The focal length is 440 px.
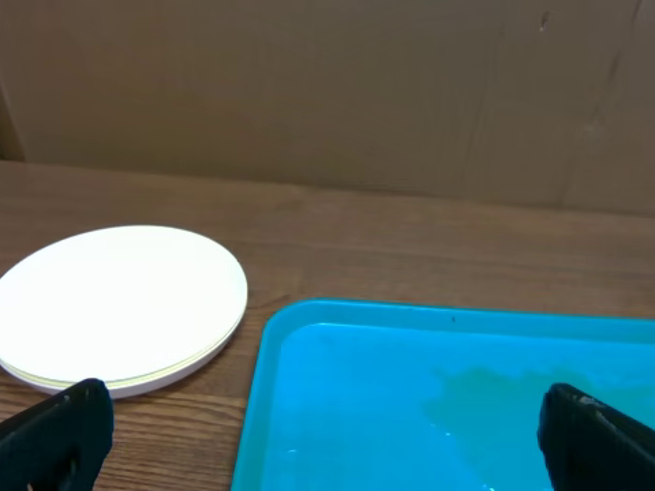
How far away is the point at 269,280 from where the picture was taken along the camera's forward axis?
41.9 centimetres

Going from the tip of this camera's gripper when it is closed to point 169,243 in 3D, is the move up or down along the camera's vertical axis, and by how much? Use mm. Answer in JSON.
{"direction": "up", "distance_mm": 36}

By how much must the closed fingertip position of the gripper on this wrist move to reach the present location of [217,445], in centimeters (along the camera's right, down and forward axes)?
(-6.5, 8.6, 17.0)

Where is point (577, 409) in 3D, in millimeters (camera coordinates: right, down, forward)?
(47, 31, 83)

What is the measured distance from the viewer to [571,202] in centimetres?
61.2

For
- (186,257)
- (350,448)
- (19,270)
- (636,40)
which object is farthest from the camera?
(636,40)

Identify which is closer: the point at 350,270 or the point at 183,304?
the point at 183,304

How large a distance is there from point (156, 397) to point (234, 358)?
60 mm

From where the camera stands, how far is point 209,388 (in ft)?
0.99

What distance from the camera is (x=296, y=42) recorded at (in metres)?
0.52

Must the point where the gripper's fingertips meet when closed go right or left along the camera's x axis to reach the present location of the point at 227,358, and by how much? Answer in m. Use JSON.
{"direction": "left", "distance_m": 0.073}

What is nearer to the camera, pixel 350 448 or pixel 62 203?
pixel 350 448

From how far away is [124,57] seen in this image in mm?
546

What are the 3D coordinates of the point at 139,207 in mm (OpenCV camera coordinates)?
(-223, -44, 525)

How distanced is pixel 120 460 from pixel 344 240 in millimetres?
304

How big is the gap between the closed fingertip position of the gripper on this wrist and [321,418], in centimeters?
20.5

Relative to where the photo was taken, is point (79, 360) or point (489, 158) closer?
point (79, 360)

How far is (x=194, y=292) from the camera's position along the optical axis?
1.268 ft

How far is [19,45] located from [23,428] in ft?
2.14

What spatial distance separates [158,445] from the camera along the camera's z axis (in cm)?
26.2

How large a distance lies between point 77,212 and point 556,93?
0.58 metres

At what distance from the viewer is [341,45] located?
1.709ft

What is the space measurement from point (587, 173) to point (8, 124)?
79.5cm

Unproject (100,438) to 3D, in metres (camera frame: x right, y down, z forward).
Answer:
(-0.047, 0.040, 0.091)

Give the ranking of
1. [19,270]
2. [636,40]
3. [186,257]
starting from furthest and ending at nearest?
[636,40]
[186,257]
[19,270]

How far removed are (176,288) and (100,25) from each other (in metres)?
0.36

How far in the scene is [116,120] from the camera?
59.1 cm
